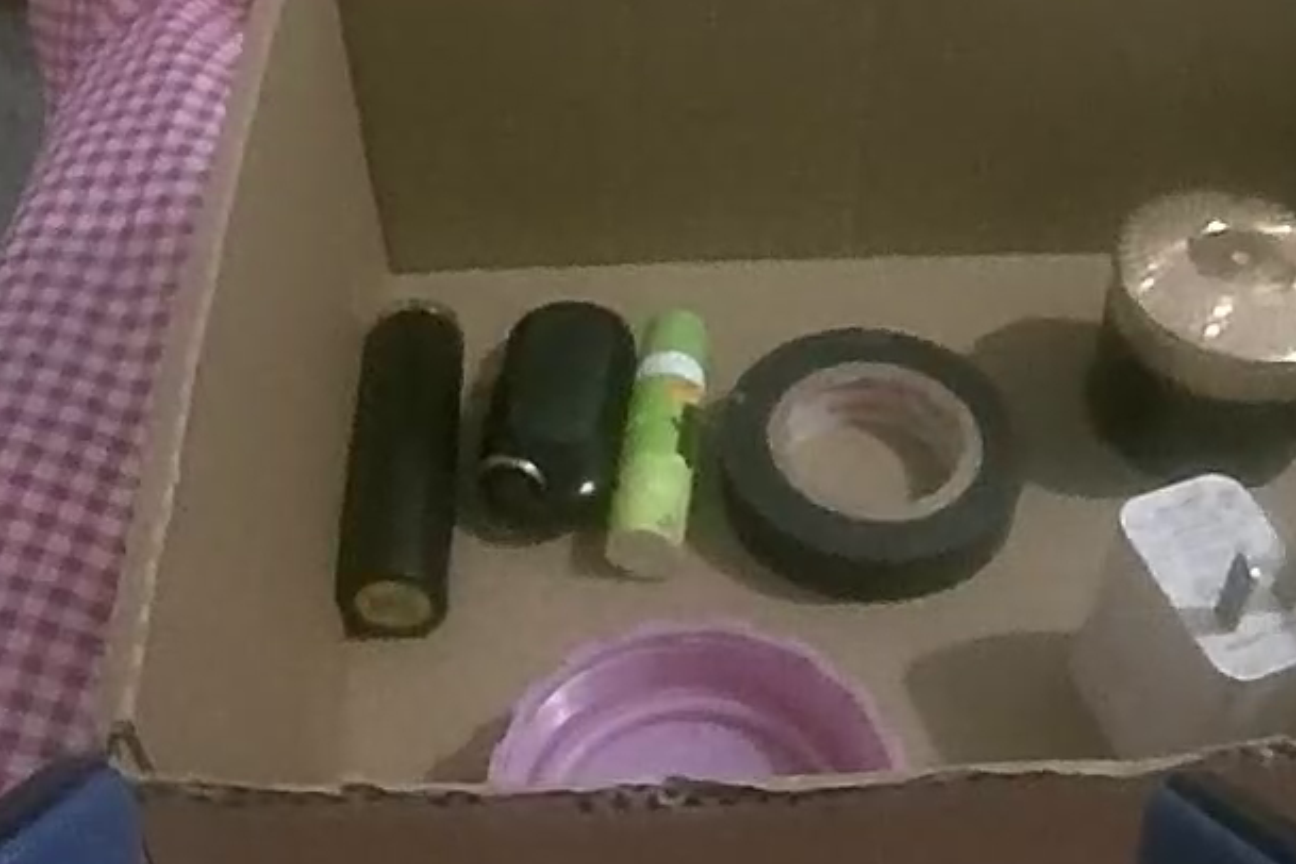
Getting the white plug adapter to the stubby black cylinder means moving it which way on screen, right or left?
Left.

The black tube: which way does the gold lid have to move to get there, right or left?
Left.

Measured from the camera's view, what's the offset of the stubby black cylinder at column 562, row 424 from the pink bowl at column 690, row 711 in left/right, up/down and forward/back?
1.0 in left, 2.1 in up, 1.8 in forward.

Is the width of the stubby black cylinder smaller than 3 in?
Yes.

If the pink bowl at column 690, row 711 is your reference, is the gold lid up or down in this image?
Up.

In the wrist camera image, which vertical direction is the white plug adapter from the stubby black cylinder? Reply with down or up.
Down.

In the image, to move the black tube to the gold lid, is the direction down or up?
Up.

